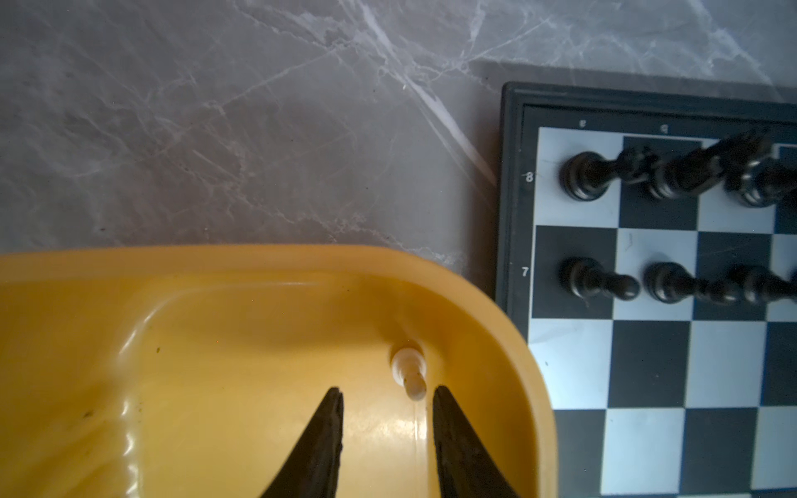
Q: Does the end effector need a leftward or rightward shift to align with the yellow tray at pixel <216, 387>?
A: Left!
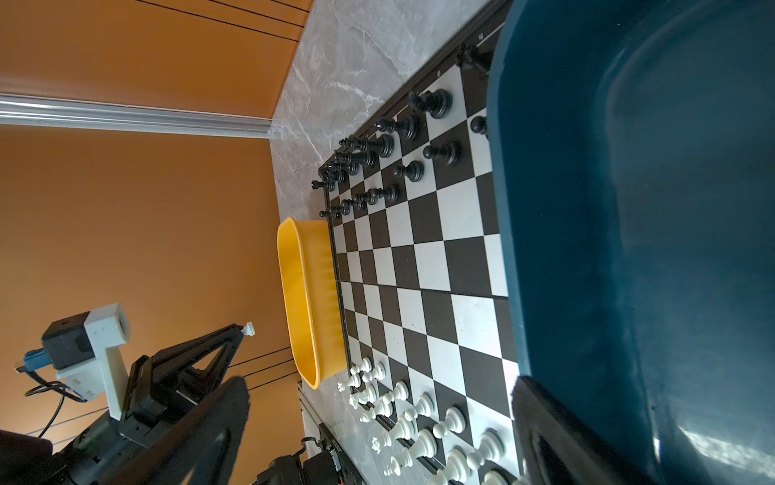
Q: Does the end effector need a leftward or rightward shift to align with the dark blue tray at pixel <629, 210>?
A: Right!
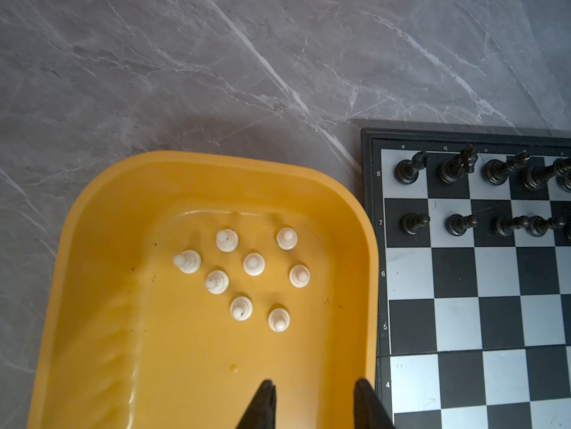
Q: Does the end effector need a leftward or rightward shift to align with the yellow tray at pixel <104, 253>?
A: Left!
